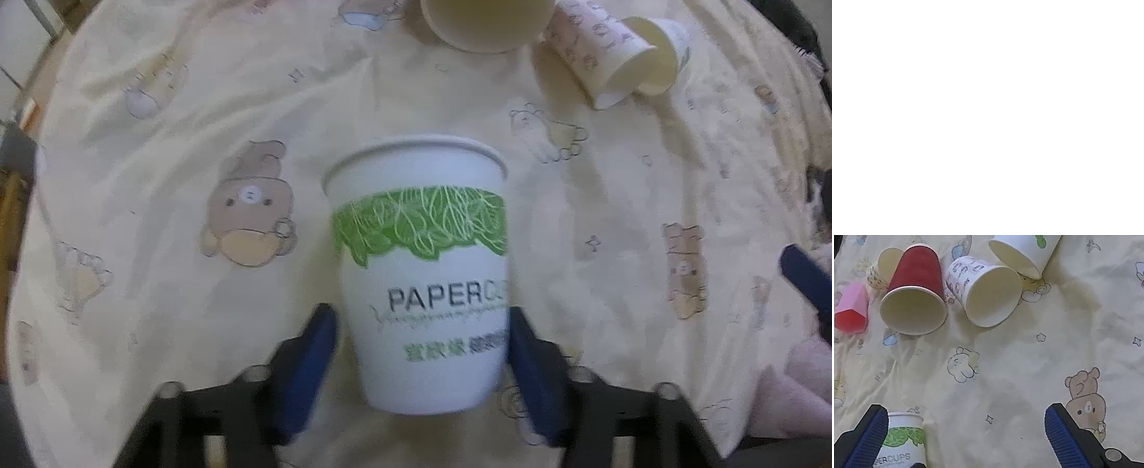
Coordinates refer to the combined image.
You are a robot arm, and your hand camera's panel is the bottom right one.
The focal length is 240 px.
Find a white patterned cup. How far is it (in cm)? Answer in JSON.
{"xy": [985, 291], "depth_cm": 23.7}
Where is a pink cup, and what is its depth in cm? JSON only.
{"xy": [852, 312], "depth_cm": 38.9}
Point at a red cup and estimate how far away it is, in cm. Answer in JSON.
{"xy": [915, 294], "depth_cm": 27.7}
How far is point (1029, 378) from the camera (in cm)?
22.5
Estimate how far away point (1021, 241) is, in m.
0.217
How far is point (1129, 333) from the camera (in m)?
0.178
